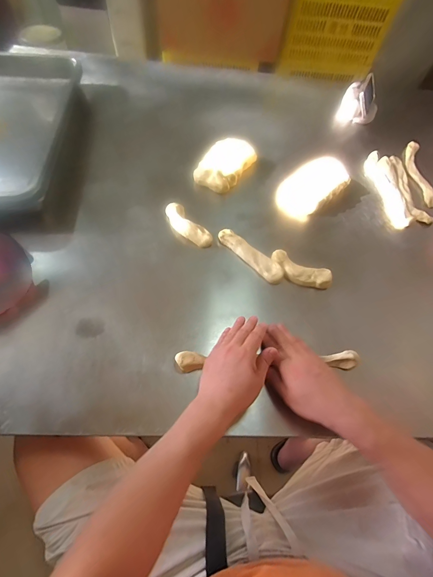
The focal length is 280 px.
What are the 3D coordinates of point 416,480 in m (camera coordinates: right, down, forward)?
(0.255, 0.245, 0.362)

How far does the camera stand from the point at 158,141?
2.613ft

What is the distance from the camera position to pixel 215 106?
2.879ft

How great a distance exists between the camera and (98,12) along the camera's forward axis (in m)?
1.653

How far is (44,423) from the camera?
435mm

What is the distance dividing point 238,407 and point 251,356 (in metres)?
0.077

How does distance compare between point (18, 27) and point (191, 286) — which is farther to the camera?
point (18, 27)

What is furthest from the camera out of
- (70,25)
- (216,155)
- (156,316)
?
(70,25)

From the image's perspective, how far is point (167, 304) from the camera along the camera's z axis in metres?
0.562

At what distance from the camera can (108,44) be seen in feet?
5.775

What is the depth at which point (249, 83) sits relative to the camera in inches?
36.85

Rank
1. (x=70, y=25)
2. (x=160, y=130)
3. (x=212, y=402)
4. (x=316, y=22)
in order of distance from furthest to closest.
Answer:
(x=70, y=25) > (x=316, y=22) > (x=160, y=130) > (x=212, y=402)

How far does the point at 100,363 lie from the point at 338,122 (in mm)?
990

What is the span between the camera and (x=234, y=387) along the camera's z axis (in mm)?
403

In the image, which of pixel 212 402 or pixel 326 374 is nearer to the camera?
pixel 212 402

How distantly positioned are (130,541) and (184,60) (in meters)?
2.206

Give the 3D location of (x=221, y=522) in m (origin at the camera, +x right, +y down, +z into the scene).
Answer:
(0.008, 0.395, 0.478)

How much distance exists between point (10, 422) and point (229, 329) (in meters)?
0.376

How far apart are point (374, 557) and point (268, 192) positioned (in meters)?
0.734

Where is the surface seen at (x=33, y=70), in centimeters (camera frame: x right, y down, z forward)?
(-57.7, -68.6, 89.3)

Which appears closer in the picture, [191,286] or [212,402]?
[212,402]

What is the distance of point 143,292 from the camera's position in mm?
562

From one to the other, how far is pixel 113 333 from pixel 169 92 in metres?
0.789
